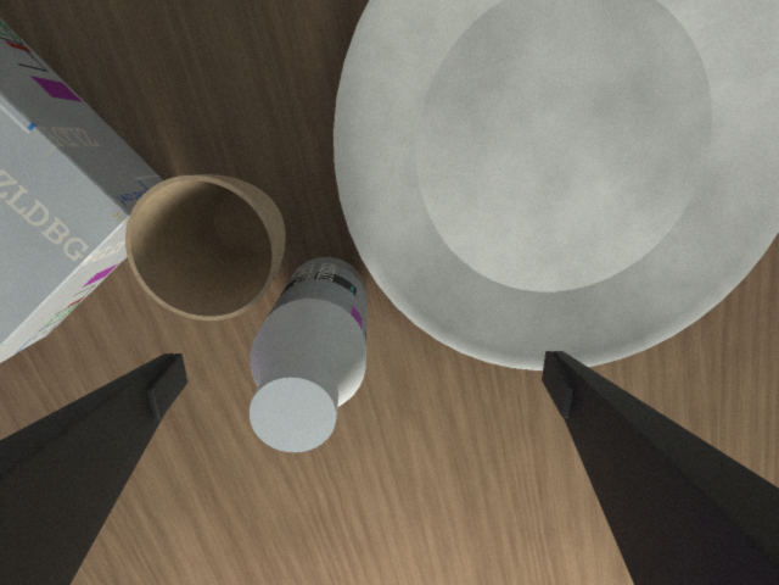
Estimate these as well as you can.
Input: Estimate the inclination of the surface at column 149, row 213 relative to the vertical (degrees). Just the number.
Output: 3
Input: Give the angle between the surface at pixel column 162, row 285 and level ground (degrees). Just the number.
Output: 88
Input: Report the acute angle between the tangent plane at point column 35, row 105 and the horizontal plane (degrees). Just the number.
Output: 90
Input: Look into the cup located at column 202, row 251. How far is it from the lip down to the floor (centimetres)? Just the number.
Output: 7.3
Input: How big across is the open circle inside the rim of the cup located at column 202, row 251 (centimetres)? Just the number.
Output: 6.0
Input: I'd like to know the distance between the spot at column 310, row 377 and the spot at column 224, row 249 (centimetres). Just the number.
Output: 14.1
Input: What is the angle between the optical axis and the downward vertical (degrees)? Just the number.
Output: 18
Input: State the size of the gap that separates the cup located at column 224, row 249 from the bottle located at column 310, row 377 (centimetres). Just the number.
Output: 0.7
